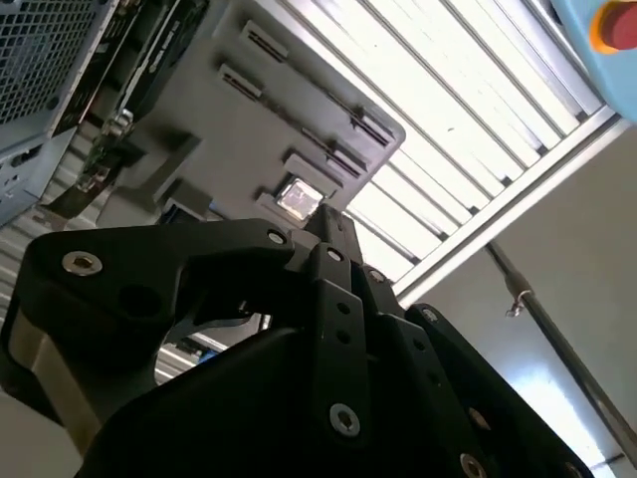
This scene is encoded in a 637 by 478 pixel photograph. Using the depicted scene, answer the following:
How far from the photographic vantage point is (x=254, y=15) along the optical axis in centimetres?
29.8

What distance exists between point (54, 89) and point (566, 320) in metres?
1.463

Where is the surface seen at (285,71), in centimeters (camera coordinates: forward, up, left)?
(31.6, 13.5, 2.6)

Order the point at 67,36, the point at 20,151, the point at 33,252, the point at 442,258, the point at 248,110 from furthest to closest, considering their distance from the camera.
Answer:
the point at 442,258
the point at 248,110
the point at 20,151
the point at 67,36
the point at 33,252

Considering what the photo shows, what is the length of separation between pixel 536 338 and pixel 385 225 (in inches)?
52.89

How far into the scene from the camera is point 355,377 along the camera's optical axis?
0.072 m

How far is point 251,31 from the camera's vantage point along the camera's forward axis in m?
0.286

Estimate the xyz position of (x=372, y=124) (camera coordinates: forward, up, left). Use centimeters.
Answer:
(32.9, 9.5, -4.6)

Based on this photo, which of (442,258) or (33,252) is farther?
(442,258)

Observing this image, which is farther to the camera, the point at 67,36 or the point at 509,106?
the point at 509,106

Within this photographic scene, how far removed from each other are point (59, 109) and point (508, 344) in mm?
1553

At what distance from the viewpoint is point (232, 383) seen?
2.68 inches

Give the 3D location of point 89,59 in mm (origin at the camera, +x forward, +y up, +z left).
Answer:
(268, 123, 158)

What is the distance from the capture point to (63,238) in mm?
74

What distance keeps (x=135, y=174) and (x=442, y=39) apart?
0.959 feet

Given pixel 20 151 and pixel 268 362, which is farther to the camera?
pixel 20 151

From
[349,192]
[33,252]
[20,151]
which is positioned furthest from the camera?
[349,192]

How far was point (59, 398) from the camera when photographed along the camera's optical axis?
66 mm

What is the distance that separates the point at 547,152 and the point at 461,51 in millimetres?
127

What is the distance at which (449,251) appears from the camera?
1.379 feet

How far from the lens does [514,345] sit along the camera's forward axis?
1459 mm

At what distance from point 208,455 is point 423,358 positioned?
49 mm

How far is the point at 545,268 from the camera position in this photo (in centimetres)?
116.4
